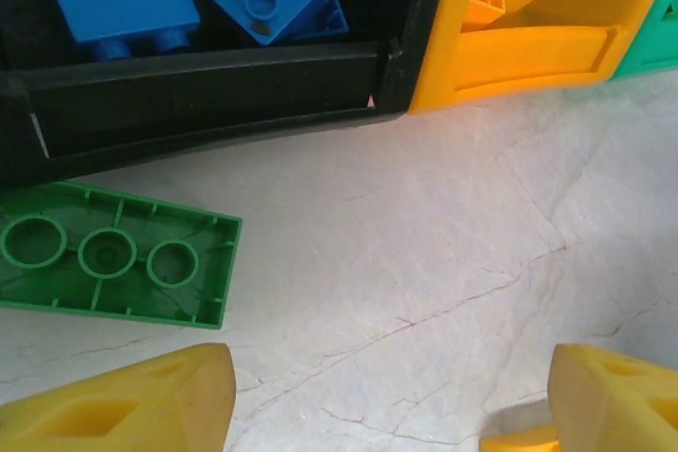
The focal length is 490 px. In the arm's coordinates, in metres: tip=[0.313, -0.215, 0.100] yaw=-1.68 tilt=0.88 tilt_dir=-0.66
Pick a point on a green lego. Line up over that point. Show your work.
Green lego: at (89, 251)
Where the gripper would land: (260, 350)
Gap right in the image ≈ -0.052 m
Gap up in the image ≈ 0.026 m
Image right, in the arm's axes = (cos(yaw), sin(yaw)) = (cos(-1.68), sin(-1.68)) = (-0.109, -0.994)
Image up, in the arm's axes = (-sin(yaw), cos(yaw)) = (0.994, -0.109)
Move = gap right * image right + gap up * image up = -0.052 * (-0.109, -0.994) + 0.026 * (0.994, -0.109) = (0.032, 0.049) m
Target = tip + move = (0.313, -0.215) + (0.032, 0.049) = (0.345, -0.166) m
Distance to move = sqrt(0.032^2 + 0.049^2) = 0.059 m
Lined up before the move (within 0.02 m)? 0.059 >= 0.02, so no
